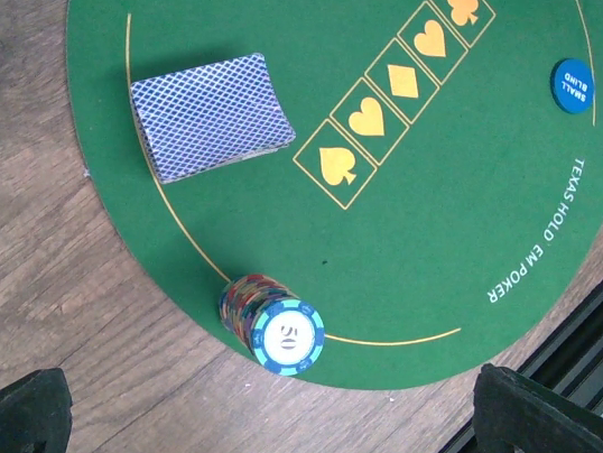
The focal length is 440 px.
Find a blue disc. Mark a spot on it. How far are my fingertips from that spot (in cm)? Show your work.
Where the fingertips would meet: at (271, 393), depth ≈ 9.5 cm
Blue disc: at (572, 79), depth ≈ 39.6 cm
Ahead = object depth − fingertip depth = 39.6 − 9.5 = 30.1 cm
Right of the fingertips ≈ 27.6 cm
Down from the fingertips ≈ -17.6 cm
Distance = √(ahead² + right² + down²) = √(30.1² + 27.6² + (-17.6)²) = 44.5 cm
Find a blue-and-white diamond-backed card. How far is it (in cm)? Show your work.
Location: (211, 117)
Edge pixels: (144, 134), (275, 95)
Span in pixels = √((275 − 144)² + (134 − 95)²) = 137 px
Real span ≈ 8.6 cm
Depth = focal length × real span ÷ span in pixels = 440 × 8.6 ÷ 137 = 27.6 cm
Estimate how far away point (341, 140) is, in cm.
33.0
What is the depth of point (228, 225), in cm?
30.3
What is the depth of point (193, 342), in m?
0.298
